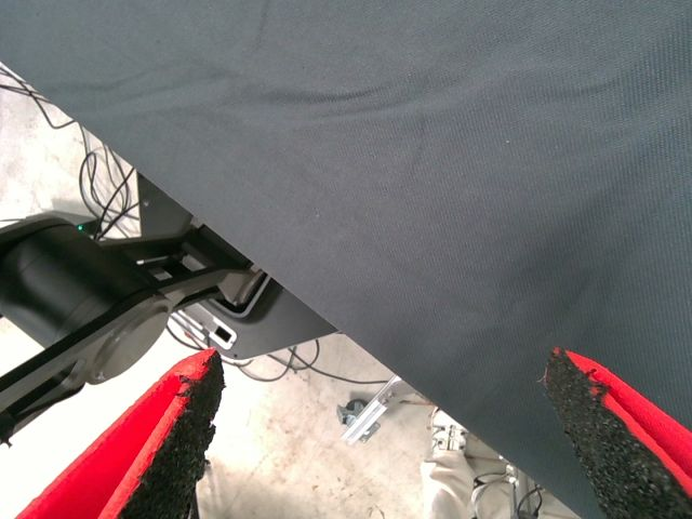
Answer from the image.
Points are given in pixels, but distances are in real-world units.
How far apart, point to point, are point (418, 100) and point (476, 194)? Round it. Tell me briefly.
Close to 4 cm.

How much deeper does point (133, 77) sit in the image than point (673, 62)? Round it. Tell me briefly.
6 cm behind.

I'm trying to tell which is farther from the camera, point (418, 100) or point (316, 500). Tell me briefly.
The more distant is point (316, 500).

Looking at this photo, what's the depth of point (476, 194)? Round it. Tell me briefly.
That's 16 cm.

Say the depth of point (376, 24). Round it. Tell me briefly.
Approximately 15 cm.

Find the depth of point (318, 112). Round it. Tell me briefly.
About 17 cm.

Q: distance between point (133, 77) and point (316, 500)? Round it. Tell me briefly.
Looks like 180 cm.

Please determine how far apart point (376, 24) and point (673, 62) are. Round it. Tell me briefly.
About 10 cm apart.

